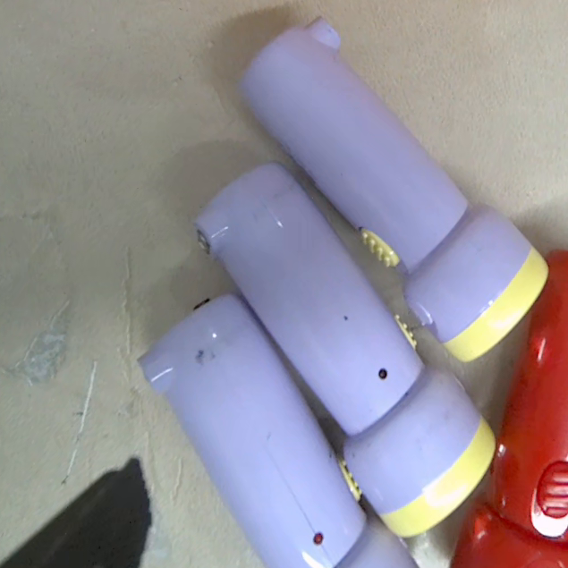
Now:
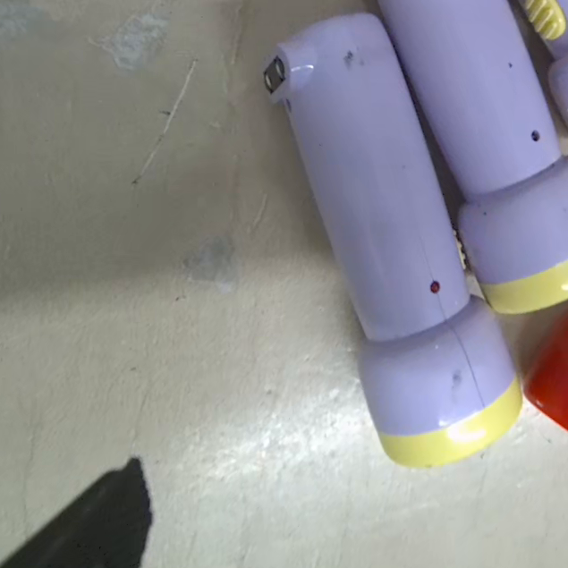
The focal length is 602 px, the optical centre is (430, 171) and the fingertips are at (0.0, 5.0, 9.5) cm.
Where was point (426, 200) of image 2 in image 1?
[299, 458]
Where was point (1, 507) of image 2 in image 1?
out of view
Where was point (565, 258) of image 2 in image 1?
[437, 475]
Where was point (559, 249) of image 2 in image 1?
[424, 477]
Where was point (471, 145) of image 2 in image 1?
[336, 391]
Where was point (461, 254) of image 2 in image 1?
[352, 488]
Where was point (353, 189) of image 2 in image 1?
[231, 467]
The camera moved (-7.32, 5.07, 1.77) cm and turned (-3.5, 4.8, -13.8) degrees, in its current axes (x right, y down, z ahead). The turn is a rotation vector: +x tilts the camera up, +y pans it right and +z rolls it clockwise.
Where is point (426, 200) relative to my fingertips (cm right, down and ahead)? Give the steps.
Same point in image 1: (299, 458)
Lens distortion: small
With the camera's turn undone = (299, 458) rotated by (3.5, -4.8, 13.8) degrees = (188, 376)
Parallax in x = 188 − 426 = -238 px
Pixels from centre = 188 − 430 = -242 px
Depth = (focal length × move right − pixels from centre × move ahead) / parallax = (602 × (-7.32) − (-242) × 1.77) / (-238) = (-4406.64 − (-428.34)) / (-238) = -3978.3 / (-238) = 16.7 cm
Right of the camera = (x − centre x) × depth / focal length = (426 − 430) × 16.7 / 602 = -0.1 cm
Down from the camera = (y − centre y) × depth / focal length = (200 − 171) × 16.7 / 602 = 0.8 cm
Offset = (right, down, depth) − fingertips = (-0.1, 0.8, 16.7) − (0.0, 5.0, 9.5) = (-0.1, -4.2, 7.2) cm
If I closed now, would that point be between the fingertips? no
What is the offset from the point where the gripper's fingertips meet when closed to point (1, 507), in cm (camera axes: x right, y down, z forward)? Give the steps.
Same point in image 1: out of view, so can't triangulate
Estimated depth ≈ 17.6 cm
Right of the camera ≈ -12.5 cm
Down from the camera ≈ 9.3 cm
Offset = (right, down, depth) − fingertips = (-12.5, 9.3, 17.6) − (0.0, 5.0, 9.5) = (-12.5, 4.3, 8.1) cm
If I closed now, would that point be between the fingertips? no
